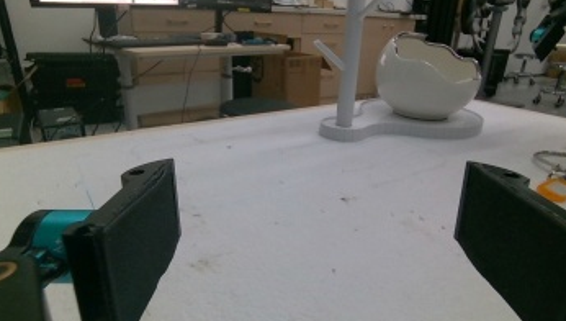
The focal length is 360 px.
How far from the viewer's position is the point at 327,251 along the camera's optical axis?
0.226 metres

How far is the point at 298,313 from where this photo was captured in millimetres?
172

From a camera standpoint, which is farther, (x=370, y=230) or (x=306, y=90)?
(x=306, y=90)

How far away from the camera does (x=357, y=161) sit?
40.0 cm

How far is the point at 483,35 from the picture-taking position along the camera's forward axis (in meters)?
2.765

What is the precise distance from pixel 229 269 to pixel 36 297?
6.18 inches

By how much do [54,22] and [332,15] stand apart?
167.5 centimetres

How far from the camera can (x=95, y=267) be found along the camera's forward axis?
0.062m

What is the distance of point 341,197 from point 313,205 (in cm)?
3.3

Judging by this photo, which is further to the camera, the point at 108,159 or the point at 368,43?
the point at 368,43

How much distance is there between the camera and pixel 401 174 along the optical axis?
368mm

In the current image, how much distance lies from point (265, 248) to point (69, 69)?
5.815ft

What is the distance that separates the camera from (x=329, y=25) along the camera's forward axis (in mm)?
2308

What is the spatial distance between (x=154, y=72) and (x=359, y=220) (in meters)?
1.641

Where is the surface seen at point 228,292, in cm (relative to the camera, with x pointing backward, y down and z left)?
(-18.4, 6.9, 2.9)

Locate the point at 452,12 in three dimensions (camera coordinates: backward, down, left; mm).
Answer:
(-1707, -716, -819)

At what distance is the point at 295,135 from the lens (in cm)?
48.9

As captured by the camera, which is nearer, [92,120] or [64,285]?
[64,285]

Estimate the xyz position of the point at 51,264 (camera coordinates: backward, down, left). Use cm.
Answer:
(-6.7, 2.0, 4.5)

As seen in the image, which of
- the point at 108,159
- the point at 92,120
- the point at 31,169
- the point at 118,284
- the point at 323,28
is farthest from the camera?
the point at 323,28

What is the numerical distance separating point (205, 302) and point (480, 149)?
408mm

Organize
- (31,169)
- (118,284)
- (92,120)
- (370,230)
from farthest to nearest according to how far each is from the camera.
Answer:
1. (92,120)
2. (31,169)
3. (370,230)
4. (118,284)

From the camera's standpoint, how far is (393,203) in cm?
30.0
